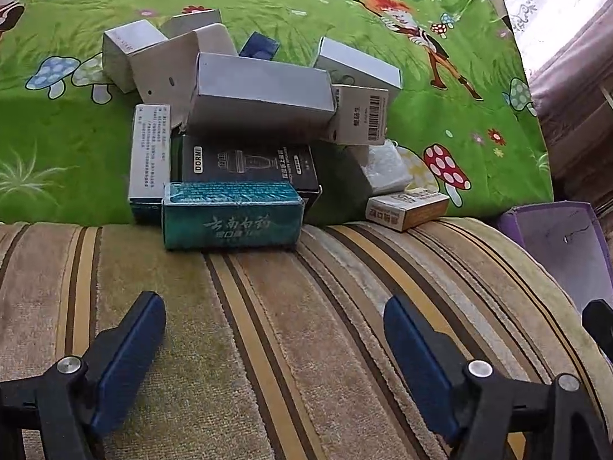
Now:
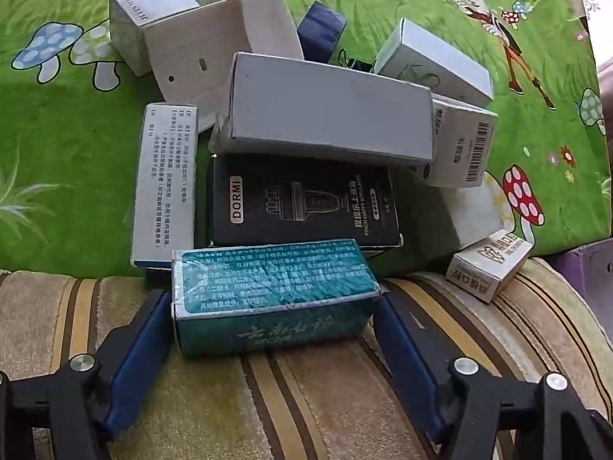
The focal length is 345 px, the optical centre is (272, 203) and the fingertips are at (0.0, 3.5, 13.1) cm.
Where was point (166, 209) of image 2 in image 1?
[152, 166]
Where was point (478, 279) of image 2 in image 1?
[389, 212]
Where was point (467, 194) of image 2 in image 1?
[376, 154]
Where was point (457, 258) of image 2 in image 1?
[371, 200]
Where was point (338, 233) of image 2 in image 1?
[272, 179]
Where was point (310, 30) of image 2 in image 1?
[249, 53]
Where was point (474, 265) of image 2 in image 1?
[384, 203]
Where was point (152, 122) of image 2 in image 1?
[140, 115]
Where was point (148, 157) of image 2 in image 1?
[138, 136]
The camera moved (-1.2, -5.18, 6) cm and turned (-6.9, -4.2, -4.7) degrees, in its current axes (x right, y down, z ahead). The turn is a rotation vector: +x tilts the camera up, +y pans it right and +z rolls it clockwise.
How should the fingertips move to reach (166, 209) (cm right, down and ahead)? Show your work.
Same point in image 1: (152, 166)
Lens distortion: small
Without the rotation = (152, 166) rotated by (6.9, 4.2, 4.7) degrees = (183, 116)
Parallax in y = 116 - 209 = -93 px
Pixels from centre = 116 - 203 = -87 px
Depth = (focal length · move down - pixels from centre · move ahead) / parallax = (345 · (-5.18) - (-87) · 6) / (-93) = (-1787.1 - (-522)) / (-93) = -1265.1 / (-93) = 13.6 cm
Right of the camera ≈ -4.4 cm
Down from the camera ≈ 0.2 cm
Offset = (right, down, depth) - fingertips = (-4.4, 0.2, 13.6) - (0.0, 3.5, 13.1) = (-4.4, -3.3, 0.5) cm
Between the fingers? no
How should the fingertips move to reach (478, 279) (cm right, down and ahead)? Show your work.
Same point in image 1: (389, 212)
Lens distortion: too large to triangulate
Depth by eye ≈ 15.0 cm
Right of the camera ≈ 10.5 cm
Down from the camera ≈ 3.9 cm
Offset = (right, down, depth) - fingertips = (10.5, 3.9, 15.0) - (0.0, 3.5, 13.1) = (10.5, 0.4, 1.9) cm
Between the fingers? no
